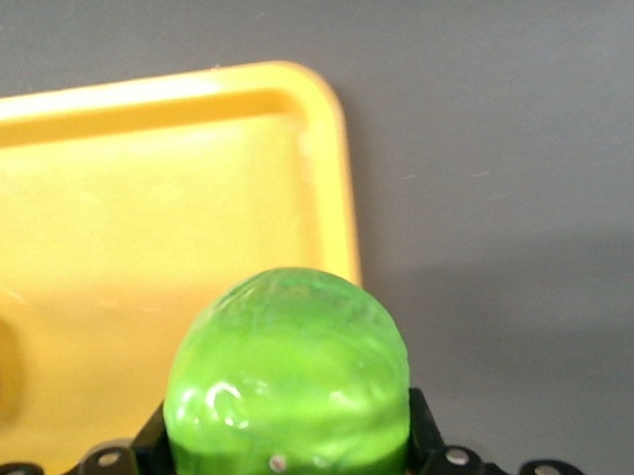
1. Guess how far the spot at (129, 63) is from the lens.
28.6 centimetres from the camera.
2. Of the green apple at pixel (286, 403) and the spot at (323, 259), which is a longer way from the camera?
The spot at (323, 259) sits farther back.
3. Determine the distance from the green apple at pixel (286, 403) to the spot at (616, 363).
Just about 27.5 centimetres.
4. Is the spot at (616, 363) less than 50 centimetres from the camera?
Yes
